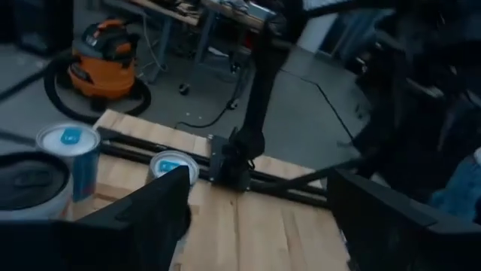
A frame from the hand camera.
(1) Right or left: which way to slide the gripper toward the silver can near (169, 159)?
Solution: Hmm, left.
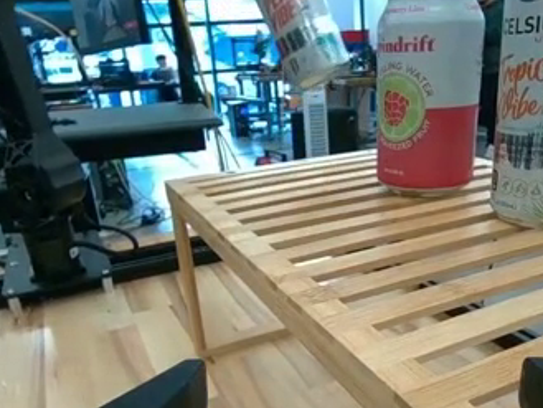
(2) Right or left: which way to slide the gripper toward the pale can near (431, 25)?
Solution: Hmm, right.
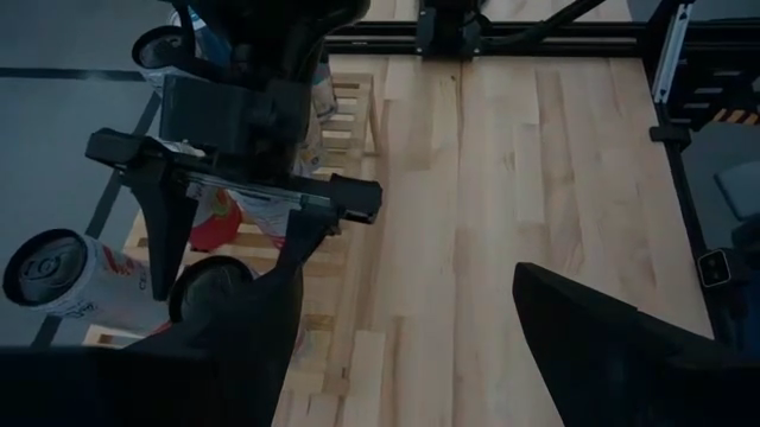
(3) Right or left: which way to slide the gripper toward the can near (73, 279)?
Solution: Hmm, left.
